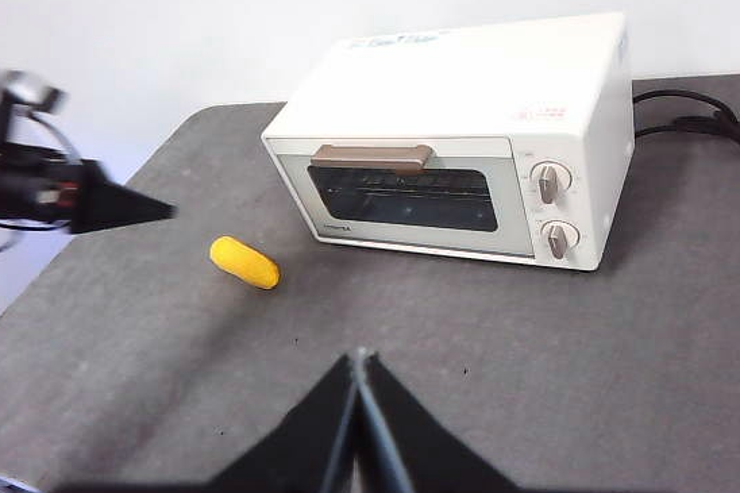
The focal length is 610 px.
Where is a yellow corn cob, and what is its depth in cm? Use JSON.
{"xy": [246, 262], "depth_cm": 80.3}
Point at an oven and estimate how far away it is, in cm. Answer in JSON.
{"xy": [461, 79], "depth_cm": 64.2}
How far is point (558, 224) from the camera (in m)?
0.600
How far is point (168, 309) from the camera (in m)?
0.846
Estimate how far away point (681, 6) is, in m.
0.784
